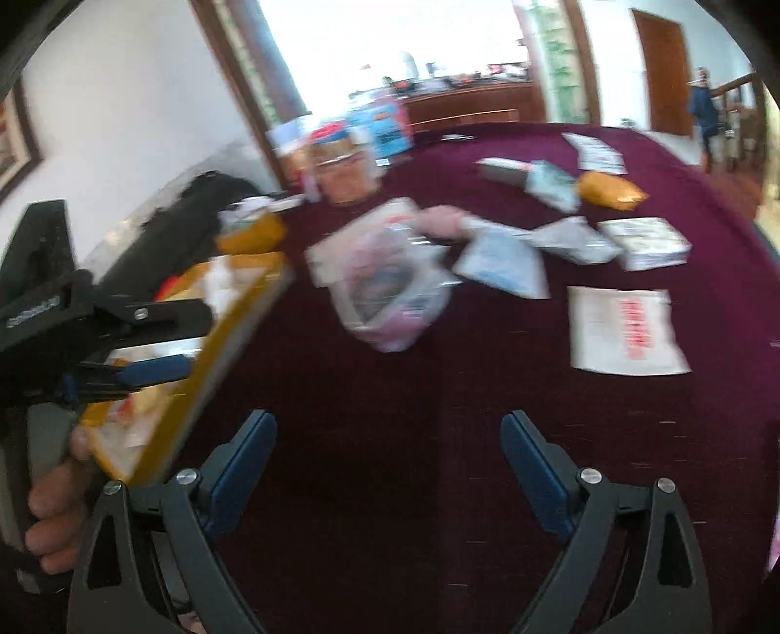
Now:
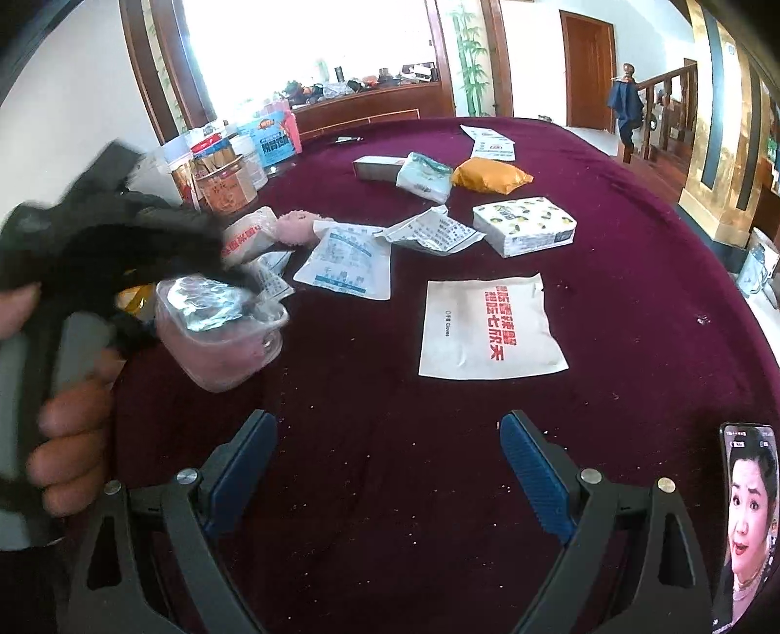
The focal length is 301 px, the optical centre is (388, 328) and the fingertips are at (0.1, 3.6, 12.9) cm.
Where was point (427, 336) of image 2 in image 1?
[579, 334]
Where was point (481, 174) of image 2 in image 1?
[605, 189]
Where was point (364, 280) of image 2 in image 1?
[521, 279]
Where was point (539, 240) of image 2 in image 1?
[662, 258]
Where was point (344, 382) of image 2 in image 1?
[517, 369]
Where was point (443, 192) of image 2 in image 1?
[573, 203]
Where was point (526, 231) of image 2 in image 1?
[652, 249]
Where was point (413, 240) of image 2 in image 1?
[561, 248]
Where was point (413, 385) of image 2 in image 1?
[573, 374]
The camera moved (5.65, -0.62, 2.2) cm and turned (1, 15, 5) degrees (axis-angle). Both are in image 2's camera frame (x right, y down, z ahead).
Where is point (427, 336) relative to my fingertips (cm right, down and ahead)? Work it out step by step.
Same point in image 1: (579, 334)
Lens distortion: too large to triangulate
Estimated depth ~ 17.3 cm
Right of the camera = (x - centre x) * depth / focal length = (427 - 388) * 17.3 / 301 = 2.2 cm
Down from the camera = (y - centre y) * depth / focal length = (336 - 328) * 17.3 / 301 = 0.5 cm
Offset = (right, down, depth) - fingertips = (2.2, 0.5, 17.3) - (0.1, 3.6, 12.9) = (2.1, -3.1, 4.4) cm
Would closing now pinch that exact spot? no
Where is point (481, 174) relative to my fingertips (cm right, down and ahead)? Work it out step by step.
Same point in image 1: (605, 189)
Lens distortion: too large to triangulate
Estimated depth ~ 27.7 cm
Right of the camera ~ 9.9 cm
Down from the camera ~ -16.3 cm
Offset = (right, down, depth) - fingertips = (9.9, -16.3, 27.7) - (0.1, 3.6, 12.9) = (9.8, -19.9, 14.8) cm
Would closing now pinch that exact spot? no
